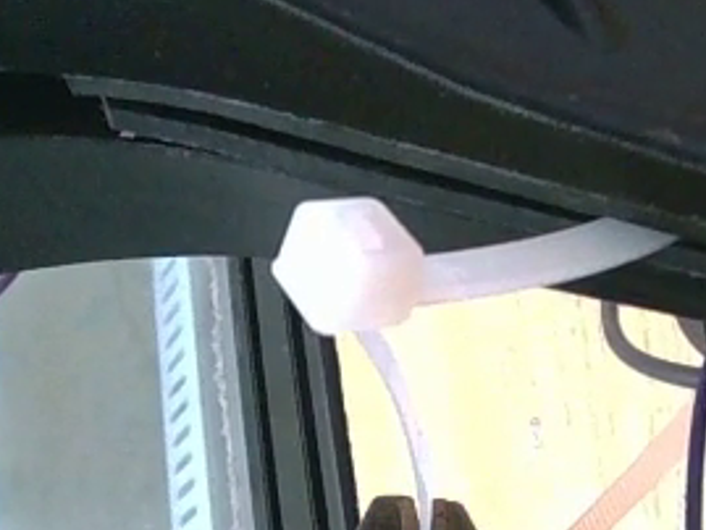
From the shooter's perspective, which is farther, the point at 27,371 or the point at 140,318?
the point at 27,371

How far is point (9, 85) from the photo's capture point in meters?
0.102

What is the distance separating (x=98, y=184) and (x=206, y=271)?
1.022ft

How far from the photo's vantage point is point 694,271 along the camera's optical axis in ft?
0.260

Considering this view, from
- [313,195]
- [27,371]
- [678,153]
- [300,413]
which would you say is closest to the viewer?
[678,153]

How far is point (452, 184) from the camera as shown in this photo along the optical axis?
8.6 centimetres

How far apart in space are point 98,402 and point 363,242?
443 mm

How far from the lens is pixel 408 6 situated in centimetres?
8.4

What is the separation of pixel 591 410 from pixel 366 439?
96 millimetres

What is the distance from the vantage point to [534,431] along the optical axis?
0.235 metres

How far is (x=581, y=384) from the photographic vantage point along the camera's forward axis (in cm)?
22.3

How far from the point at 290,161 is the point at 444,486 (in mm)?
185

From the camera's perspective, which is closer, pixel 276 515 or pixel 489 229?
pixel 489 229

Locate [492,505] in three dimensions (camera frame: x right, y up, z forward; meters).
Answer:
(0.034, -0.058, 0.243)

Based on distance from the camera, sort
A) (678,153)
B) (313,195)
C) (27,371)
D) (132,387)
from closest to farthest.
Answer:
(678,153) < (313,195) < (132,387) < (27,371)

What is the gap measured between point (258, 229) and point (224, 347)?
289 mm

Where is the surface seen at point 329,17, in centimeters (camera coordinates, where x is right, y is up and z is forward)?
(-0.2, 1.8, 8.1)

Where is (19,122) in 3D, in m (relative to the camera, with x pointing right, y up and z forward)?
(-0.031, 0.013, 0.101)

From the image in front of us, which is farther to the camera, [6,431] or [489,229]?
[6,431]

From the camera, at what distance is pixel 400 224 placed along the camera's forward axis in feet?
0.301

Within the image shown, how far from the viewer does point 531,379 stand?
0.784 ft

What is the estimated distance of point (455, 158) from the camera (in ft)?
0.271

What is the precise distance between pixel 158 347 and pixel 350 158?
36.7cm
